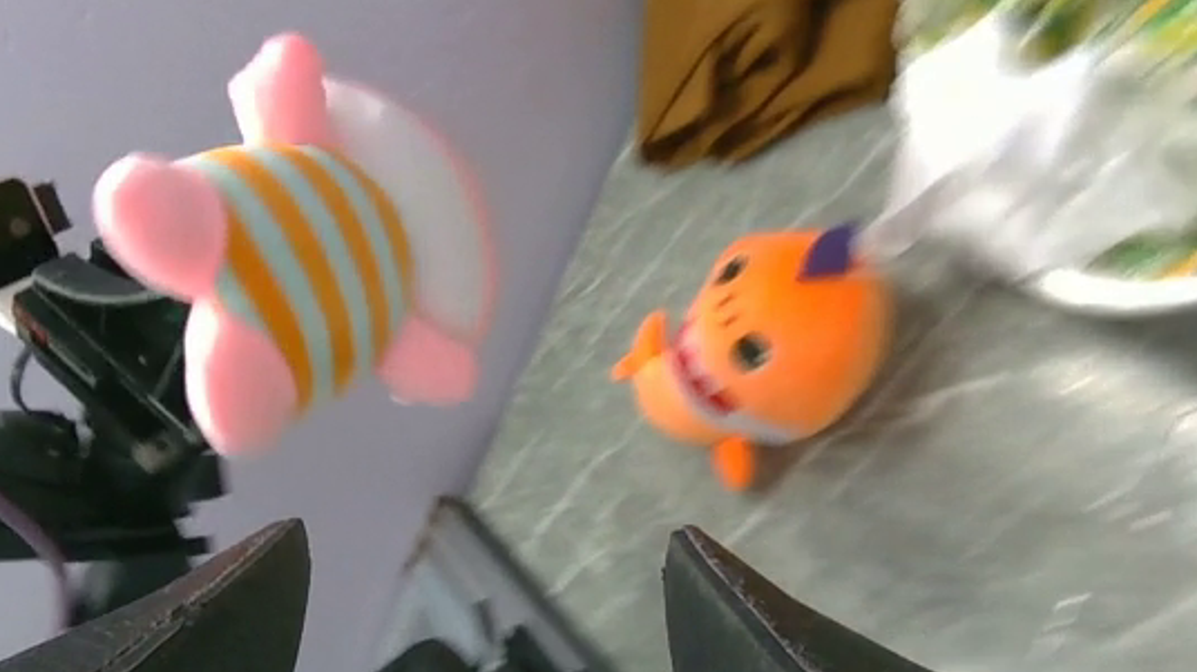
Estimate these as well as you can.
Judging sizes from this photo as if everything were the same distance away, would you overestimate or underestimate the size of the striped belly relative to the orange shark?
A: overestimate B: underestimate
A: overestimate

Which direction word would guide someone correctly about where the striped belly is relative to the orange shark, left or right?
A: left B: right
A: left

Gust hitting the striped belly on its centre-facing side: would it move left or right in the photo?
A: right B: left
B: left

